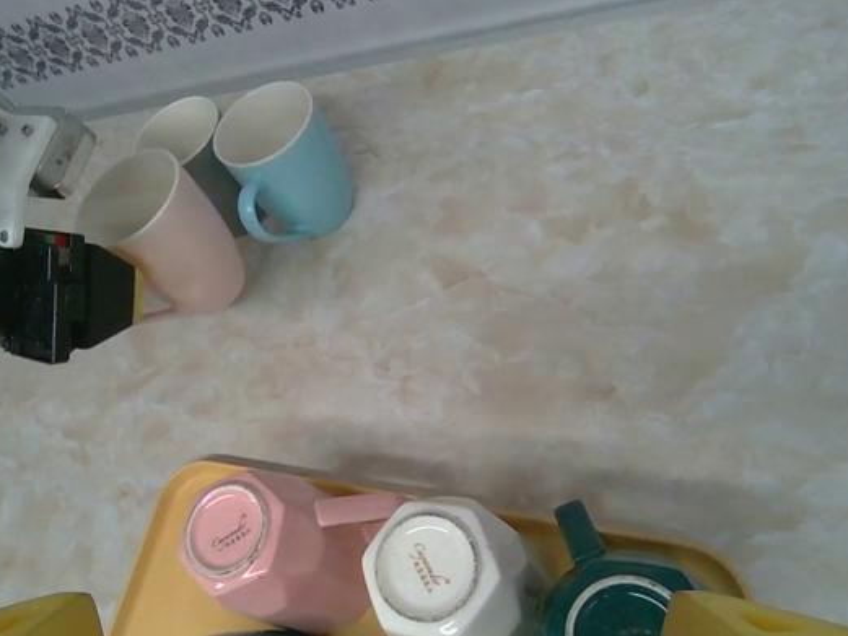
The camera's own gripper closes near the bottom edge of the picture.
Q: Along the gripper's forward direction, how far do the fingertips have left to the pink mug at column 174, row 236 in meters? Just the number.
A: 0.34
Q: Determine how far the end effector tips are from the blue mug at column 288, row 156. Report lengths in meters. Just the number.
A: 0.41
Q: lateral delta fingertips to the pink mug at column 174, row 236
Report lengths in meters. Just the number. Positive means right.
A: -0.13
